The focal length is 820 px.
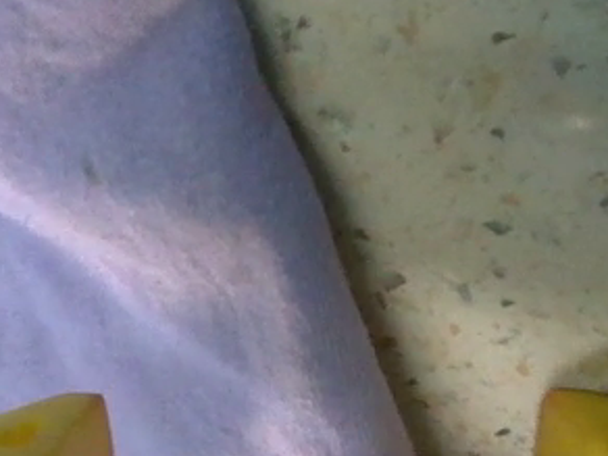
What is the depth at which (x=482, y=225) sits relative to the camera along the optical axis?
0.084 metres

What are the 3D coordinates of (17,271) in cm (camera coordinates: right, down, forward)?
(-4.3, 0.6, 12.4)

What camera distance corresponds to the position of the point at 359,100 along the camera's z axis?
82 millimetres

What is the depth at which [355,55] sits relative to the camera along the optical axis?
0.259 ft

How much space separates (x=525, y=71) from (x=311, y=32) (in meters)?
0.021

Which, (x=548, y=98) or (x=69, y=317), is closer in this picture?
(x=548, y=98)

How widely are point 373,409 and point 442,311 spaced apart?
0.016 metres

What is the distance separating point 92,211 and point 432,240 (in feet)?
0.130

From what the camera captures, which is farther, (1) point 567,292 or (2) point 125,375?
(2) point 125,375

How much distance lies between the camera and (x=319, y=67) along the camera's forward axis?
0.082m

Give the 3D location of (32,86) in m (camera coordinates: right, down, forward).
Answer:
(-0.031, -0.016, 0.091)

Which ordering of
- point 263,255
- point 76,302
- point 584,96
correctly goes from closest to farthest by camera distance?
point 584,96 → point 263,255 → point 76,302

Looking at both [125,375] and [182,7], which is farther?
[125,375]

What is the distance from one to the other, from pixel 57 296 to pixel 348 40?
0.213ft

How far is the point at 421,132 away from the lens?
0.264 feet

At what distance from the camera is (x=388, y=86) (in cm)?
7.9

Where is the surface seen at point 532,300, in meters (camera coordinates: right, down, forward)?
(0.024, 0.007, 0.086)

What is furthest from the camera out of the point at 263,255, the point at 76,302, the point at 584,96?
the point at 76,302

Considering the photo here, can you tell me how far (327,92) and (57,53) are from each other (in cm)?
3.0

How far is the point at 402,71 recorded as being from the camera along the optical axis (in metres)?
0.078

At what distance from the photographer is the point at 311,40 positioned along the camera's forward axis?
3.16 inches

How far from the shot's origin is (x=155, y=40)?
0.273 feet
